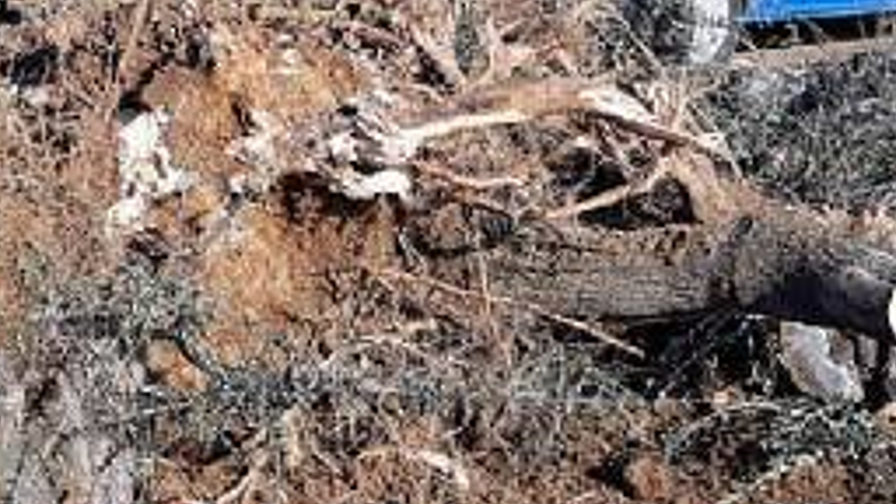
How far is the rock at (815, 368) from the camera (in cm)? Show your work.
Edges: (778, 363), (857, 363)
True span ≈ 20.6 cm
Span in pixels = 857 - 778 = 79 px
Focal length ≈ 2020 px
Distance from the camera = focal length · true span / span in pixels = 2020 · 20.6 / 79 = 526.7 cm
